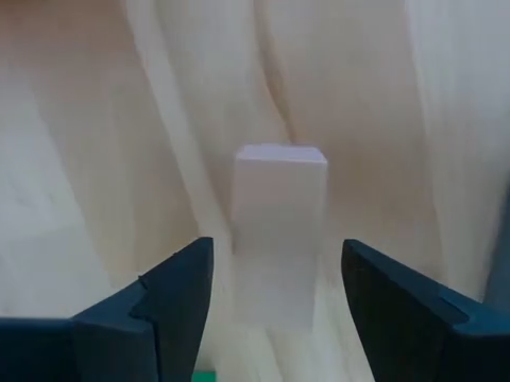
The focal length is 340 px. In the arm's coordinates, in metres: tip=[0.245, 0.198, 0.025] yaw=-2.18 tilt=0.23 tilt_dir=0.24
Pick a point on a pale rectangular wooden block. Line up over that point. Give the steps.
Pale rectangular wooden block: pixel (278, 227)
Where the gripper would land: (282, 240)
Error right in the image ≈ -0.002 m
Error up in the image ≈ 0.005 m
Image right, in the arm's axes = (cos(yaw), sin(yaw)) = (cos(-2.18), sin(-2.18)) = (-0.572, -0.820)
Image up, in the arm's axes = (-sin(yaw), cos(yaw)) = (0.820, -0.572)
Move = error right × image right + error up × image up = -0.002 × (-0.572, -0.820) + 0.005 × (0.820, -0.572) = (0.005, -0.001) m
New position = tip + move = (0.245, 0.198) + (0.005, -0.001) = (0.250, 0.197) m
Length of the move = √(0.005² + (-0.001)²) = 0.005 m
Lined up before moving (within 0.02 m)? 0.005 < 0.02, so yes
